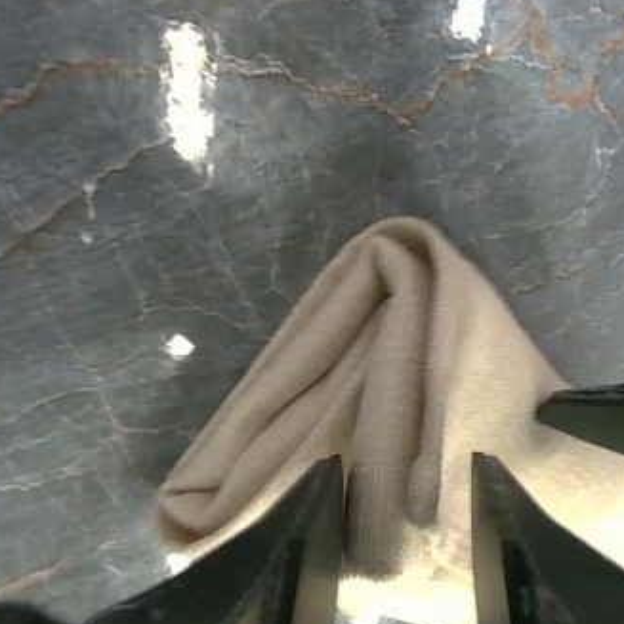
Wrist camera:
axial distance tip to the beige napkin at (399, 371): 25mm.
